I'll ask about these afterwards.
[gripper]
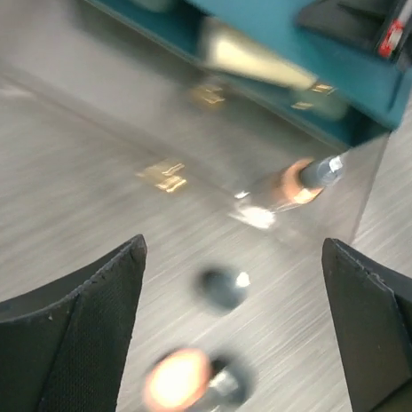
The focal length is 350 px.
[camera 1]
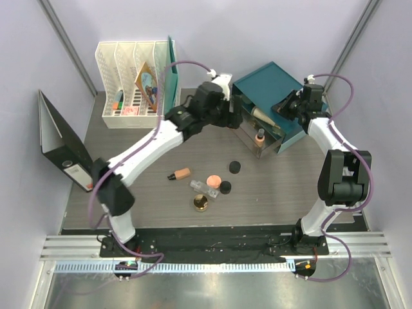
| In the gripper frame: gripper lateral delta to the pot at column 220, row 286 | left: 2.3 cm |
